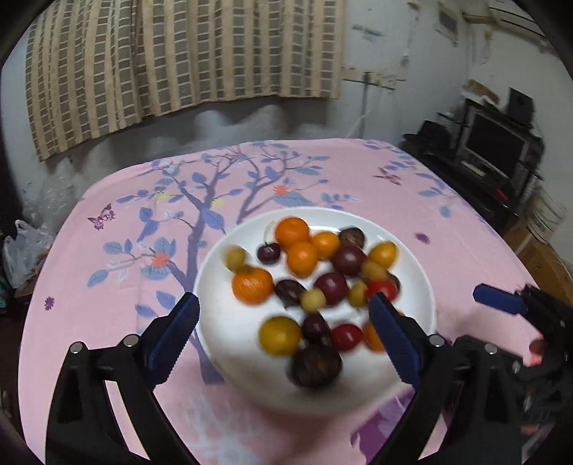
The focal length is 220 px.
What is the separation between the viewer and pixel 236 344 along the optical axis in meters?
0.18

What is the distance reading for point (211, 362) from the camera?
0.15m

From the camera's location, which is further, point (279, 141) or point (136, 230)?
point (279, 141)

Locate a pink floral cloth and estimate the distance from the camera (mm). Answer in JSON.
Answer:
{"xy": [322, 171], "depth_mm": 443}

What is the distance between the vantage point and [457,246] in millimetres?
288

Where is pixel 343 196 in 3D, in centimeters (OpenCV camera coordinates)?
(10.8, -7.1, 38.3)

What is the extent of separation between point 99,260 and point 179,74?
665mm

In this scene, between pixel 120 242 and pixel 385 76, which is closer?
pixel 120 242

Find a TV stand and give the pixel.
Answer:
(497, 157)

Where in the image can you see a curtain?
(179, 53)

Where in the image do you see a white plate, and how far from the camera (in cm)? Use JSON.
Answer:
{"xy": [222, 322], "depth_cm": 19.9}

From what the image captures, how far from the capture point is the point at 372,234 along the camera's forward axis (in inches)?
11.02

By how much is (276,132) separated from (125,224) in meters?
0.81

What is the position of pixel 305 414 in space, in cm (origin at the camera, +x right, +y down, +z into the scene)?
(1.6, 13.1, 12.1)

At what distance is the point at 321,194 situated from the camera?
381 millimetres

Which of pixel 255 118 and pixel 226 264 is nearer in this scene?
pixel 226 264

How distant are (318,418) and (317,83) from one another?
3.169 feet

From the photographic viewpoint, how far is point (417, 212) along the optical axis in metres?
0.35

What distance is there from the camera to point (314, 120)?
937mm

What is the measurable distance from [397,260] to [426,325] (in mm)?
98

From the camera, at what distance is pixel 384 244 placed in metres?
0.24
